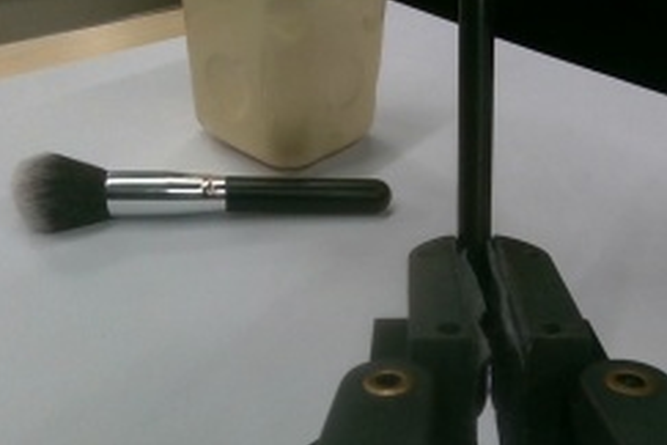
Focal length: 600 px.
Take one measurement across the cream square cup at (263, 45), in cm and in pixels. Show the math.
Physical size: about 9.6 cm
Edges: (188, 45), (380, 45)
Apparent size = 380 - 188 = 192 px
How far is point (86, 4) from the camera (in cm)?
145.2
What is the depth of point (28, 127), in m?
0.321
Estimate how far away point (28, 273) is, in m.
0.238
